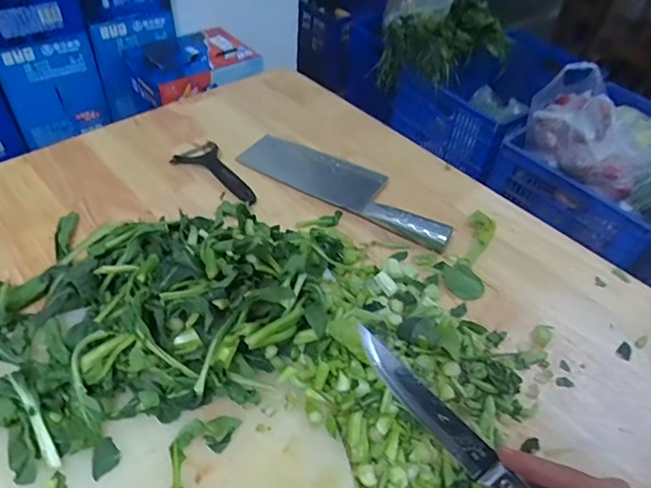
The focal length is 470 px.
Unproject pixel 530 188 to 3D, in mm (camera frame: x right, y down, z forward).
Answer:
(596, -162, 1377)

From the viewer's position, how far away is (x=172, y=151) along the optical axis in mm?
671

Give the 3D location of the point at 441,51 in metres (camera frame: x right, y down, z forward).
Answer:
(0.418, -0.690, 1.699)

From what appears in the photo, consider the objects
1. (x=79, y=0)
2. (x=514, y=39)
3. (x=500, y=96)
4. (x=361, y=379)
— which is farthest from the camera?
(x=500, y=96)

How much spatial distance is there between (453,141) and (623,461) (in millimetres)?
1400

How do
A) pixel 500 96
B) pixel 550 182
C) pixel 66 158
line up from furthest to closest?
pixel 500 96, pixel 550 182, pixel 66 158

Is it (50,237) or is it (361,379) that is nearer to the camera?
(361,379)

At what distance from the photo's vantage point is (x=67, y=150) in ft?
2.188

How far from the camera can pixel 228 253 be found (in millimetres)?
468

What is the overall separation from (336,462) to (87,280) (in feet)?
0.904

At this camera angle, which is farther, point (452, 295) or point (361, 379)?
point (452, 295)

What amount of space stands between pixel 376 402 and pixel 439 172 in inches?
15.83

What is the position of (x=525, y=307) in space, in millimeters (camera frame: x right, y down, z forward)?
(223, 71, 526)

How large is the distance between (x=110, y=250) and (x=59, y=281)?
2.11 inches

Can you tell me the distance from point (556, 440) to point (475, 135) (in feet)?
4.286

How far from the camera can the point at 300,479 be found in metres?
0.355

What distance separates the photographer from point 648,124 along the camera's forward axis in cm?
143.0

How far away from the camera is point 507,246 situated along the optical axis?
23.31 inches

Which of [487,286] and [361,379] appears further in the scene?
[487,286]

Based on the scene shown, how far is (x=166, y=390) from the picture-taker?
1.255 ft

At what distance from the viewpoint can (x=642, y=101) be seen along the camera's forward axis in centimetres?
151.7

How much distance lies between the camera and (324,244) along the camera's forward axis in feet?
1.743

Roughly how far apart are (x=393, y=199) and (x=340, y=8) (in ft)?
6.575
